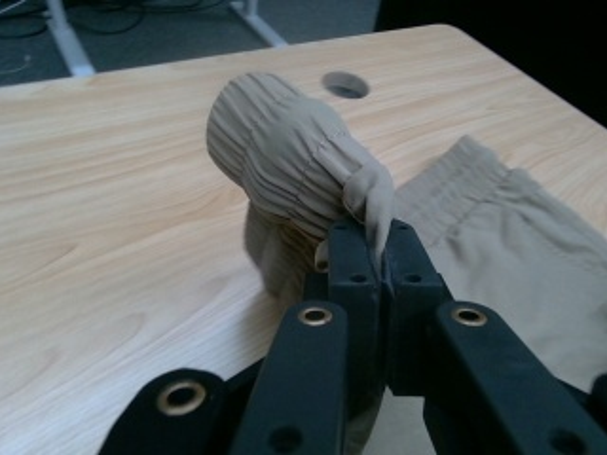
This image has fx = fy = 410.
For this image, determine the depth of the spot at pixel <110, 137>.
0.317 m.
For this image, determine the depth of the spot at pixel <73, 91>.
0.345 m.
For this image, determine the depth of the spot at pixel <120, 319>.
0.227 m.
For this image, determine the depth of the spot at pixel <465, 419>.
0.061 m.
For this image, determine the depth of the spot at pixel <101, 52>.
1.538 m.
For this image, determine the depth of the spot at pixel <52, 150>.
0.300 m.
